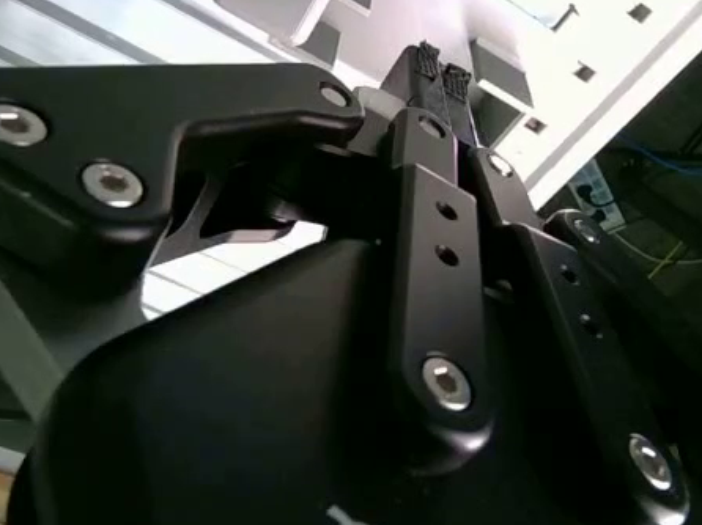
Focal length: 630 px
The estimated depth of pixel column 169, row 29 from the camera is 319mm.
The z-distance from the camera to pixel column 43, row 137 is 76mm.
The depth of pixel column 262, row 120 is 101mm.
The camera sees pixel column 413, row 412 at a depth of 68mm.
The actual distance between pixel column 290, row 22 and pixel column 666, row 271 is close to 1566mm.
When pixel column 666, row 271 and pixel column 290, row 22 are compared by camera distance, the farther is pixel column 666, row 271.
